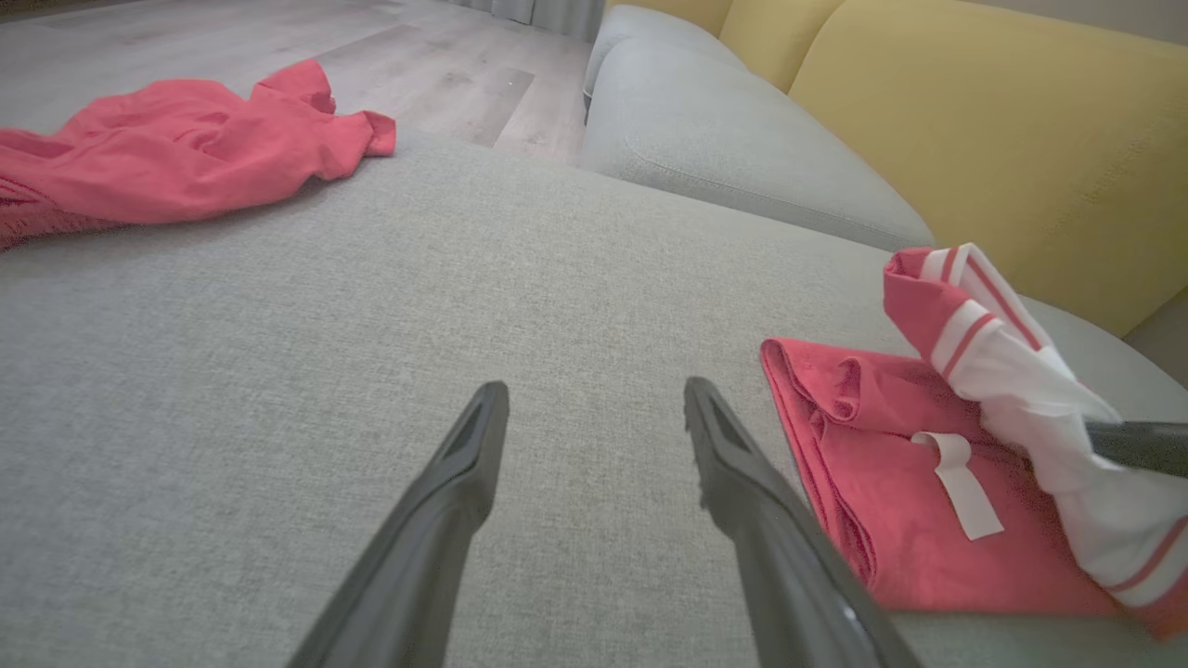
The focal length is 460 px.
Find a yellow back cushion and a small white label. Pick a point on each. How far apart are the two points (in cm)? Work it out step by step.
Yellow back cushion: at (974, 120), depth ≈ 75.4 cm
Small white label: at (961, 483), depth ≈ 21.5 cm
Offset across the image ≈ 67.0 cm
Depth offset = 75.4 − 21.5 = 53.9 cm
Total distance = √(offset across the image² + depth offset²) = √(67.0² + 53.9²) = 86.0 cm
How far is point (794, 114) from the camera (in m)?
0.998
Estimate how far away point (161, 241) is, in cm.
22.2
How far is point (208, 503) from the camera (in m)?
0.147
